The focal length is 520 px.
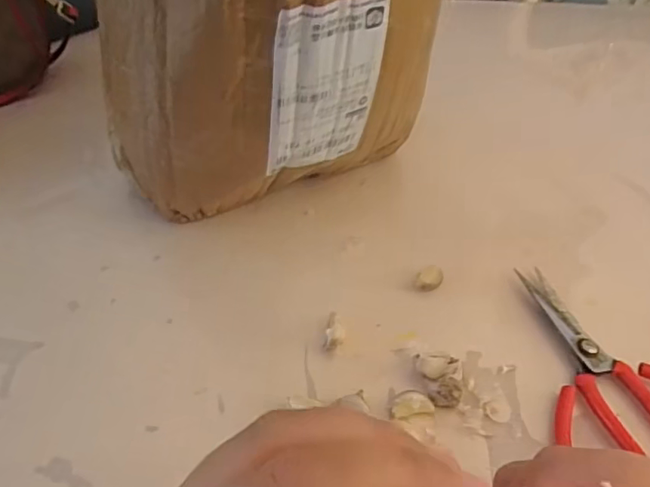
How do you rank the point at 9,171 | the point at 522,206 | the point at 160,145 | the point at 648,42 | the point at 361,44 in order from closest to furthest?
the point at 361,44 < the point at 160,145 < the point at 9,171 < the point at 648,42 < the point at 522,206

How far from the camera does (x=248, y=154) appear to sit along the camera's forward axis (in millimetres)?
338

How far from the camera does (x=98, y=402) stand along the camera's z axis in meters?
0.306

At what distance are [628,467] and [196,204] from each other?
0.316 metres

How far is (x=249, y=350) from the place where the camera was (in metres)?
0.331

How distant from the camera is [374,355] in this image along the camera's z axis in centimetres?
32.7

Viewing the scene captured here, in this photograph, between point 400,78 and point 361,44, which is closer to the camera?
point 361,44

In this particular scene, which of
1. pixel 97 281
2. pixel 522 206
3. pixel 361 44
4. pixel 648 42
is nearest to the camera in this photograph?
pixel 361 44

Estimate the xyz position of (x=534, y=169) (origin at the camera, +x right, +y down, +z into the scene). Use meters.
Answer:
(0.488, -0.171, 1.180)

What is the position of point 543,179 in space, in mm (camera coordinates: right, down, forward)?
(514, -150, 1191)

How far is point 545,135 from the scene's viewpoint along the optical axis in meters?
1.142

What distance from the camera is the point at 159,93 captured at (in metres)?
0.307

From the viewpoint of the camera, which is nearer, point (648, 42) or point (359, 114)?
point (359, 114)

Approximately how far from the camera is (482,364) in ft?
1.062

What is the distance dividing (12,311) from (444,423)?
0.940ft

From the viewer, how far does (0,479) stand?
0.913 ft

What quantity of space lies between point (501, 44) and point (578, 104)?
302mm

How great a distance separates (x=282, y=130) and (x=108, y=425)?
0.198 metres

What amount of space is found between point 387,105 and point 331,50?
0.084 metres

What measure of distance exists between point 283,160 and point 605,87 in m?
0.969

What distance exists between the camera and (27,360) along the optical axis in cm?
32.5

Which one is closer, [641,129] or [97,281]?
[97,281]

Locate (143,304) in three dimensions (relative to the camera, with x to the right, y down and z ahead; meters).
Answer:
(-0.120, 0.041, 0.353)
